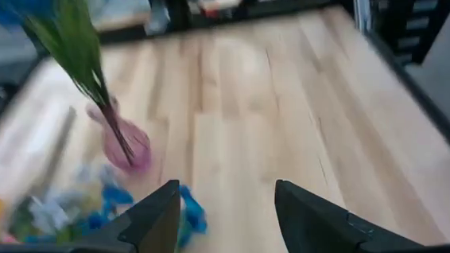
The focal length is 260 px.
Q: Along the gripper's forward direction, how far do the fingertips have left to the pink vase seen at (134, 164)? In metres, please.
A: About 0.226m.
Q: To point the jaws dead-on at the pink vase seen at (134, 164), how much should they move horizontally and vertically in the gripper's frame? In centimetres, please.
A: You'd move 10.7cm left and 8.9cm down.
